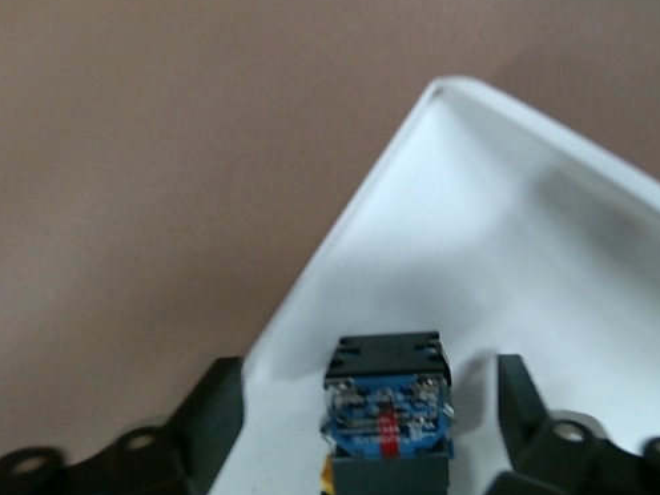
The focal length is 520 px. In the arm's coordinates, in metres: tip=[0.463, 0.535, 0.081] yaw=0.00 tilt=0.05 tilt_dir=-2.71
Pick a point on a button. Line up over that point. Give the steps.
Button: at (389, 409)
Spot straight below the gripper: (369, 371)
Offset right in the image ≈ 0.007 m
Offset up in the image ≈ -0.004 m
Image right, in the arm's axes = (cos(yaw), sin(yaw)) = (cos(0.00), sin(0.00)) = (1.000, 0.000)
Image up, in the arm's axes = (-sin(yaw), cos(yaw)) = (0.000, 1.000)
Move = offset right · image right + offset up · image up = 0.007 · (1.000, 0.000) + (-0.004) · (0.000, 1.000) = (0.007, -0.004) m
Goal = tip + move = (0.463, 0.535) + (0.007, -0.004) = (0.470, 0.531) m
Length of the move = √(0.007² + (-0.004)²) = 0.008 m
Lined up already (within 0.02 m)? 0.008 < 0.02, so yes
